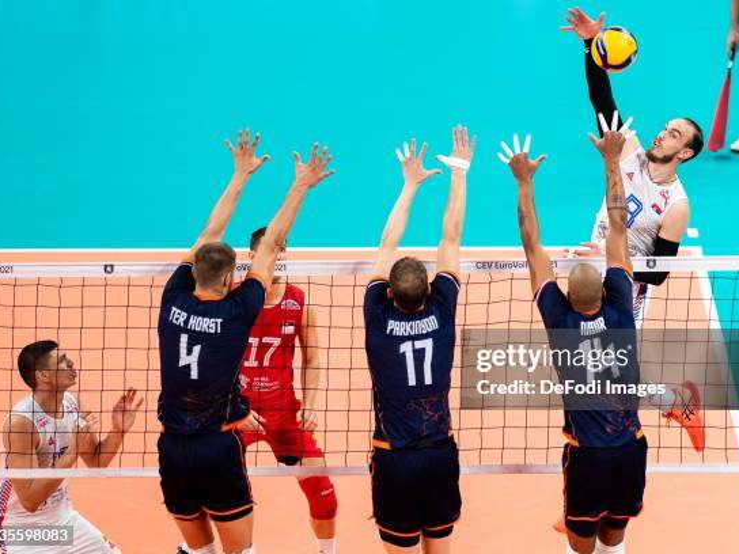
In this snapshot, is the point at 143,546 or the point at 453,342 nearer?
the point at 453,342

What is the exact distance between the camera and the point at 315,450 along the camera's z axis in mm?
17394

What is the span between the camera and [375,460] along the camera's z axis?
49.6 feet

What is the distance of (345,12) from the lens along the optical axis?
123 ft

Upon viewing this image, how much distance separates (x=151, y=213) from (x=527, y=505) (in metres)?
10.7

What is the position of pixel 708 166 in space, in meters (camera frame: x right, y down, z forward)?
(4.27, -1.39, 30.05)

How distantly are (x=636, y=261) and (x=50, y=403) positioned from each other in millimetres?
4139

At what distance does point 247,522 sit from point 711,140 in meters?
16.0

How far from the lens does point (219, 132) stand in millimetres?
32077

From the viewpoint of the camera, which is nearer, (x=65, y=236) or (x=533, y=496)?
(x=533, y=496)

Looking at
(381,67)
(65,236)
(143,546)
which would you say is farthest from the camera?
(381,67)

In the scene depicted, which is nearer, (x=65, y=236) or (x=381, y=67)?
(x=65, y=236)

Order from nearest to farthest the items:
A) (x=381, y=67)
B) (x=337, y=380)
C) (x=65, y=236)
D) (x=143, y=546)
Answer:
1. (x=143, y=546)
2. (x=337, y=380)
3. (x=65, y=236)
4. (x=381, y=67)

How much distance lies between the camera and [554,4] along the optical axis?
37.3m

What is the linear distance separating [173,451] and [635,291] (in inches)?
214

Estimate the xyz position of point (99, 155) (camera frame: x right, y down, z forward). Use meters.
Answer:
(-3.55, -1.60, 31.46)

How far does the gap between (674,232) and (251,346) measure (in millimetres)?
3605

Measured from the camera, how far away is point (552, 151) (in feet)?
101

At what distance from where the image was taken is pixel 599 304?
15.1m

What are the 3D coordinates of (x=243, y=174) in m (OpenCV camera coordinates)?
(-0.85, -0.70, 16.24)

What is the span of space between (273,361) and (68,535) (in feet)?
7.74

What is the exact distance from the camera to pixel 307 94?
33.7m

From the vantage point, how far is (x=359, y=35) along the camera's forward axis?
120 feet
